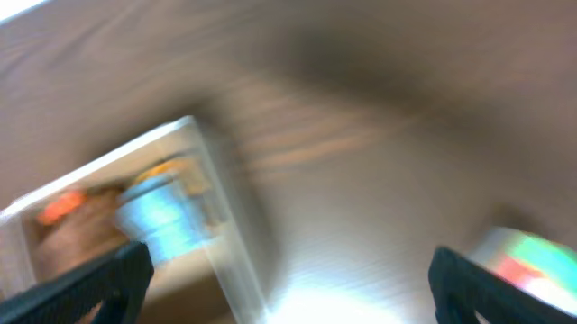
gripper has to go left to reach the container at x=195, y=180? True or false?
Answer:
true
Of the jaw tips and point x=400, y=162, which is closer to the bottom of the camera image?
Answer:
the jaw tips
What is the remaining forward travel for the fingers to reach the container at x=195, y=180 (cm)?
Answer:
19.5 centimeters
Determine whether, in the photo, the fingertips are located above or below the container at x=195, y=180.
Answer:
below
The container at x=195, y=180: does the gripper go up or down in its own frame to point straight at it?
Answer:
down
